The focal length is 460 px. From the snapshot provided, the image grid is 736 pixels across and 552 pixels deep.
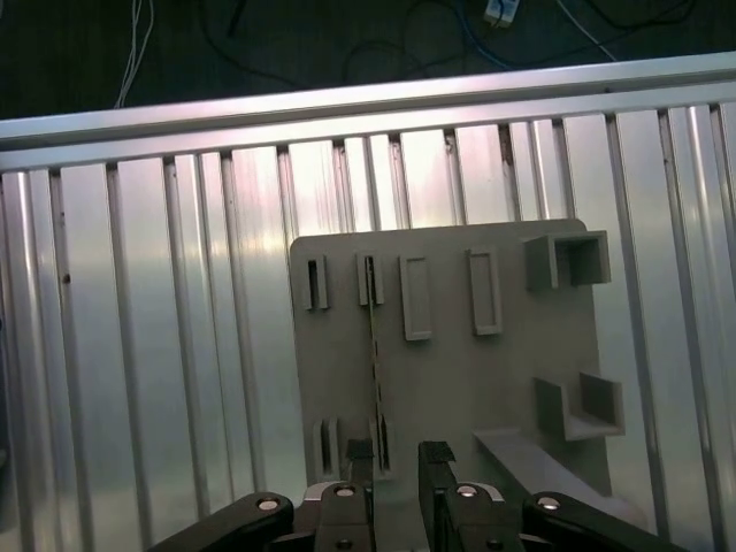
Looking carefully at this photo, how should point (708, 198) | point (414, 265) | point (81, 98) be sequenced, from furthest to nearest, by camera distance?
point (81, 98)
point (708, 198)
point (414, 265)

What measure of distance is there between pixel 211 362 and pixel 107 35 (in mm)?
1244

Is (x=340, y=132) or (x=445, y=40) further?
(x=445, y=40)

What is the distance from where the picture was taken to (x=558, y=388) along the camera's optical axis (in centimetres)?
27.8

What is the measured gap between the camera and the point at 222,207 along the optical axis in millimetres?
317

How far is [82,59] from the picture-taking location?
1.171 metres

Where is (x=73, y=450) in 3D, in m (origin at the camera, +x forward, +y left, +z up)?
(0.306, 0.199, -0.114)

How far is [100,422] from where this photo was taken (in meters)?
0.308

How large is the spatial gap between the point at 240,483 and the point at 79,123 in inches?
10.71

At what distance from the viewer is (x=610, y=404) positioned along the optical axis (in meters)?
0.279

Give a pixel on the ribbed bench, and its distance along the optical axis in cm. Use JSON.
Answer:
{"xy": [151, 344], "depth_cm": 31.1}

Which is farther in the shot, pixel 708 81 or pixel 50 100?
pixel 50 100

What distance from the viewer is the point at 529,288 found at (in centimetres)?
31.3

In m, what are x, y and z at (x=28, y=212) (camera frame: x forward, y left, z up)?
(0.313, 0.235, 0.049)

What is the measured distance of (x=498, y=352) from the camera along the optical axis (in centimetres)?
31.1

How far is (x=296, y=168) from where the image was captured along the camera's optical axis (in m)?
0.320

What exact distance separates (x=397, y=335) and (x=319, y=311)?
0.181ft

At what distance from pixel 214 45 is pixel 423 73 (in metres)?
0.547

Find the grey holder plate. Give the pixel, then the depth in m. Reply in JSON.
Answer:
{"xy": [484, 378], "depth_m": 0.310}
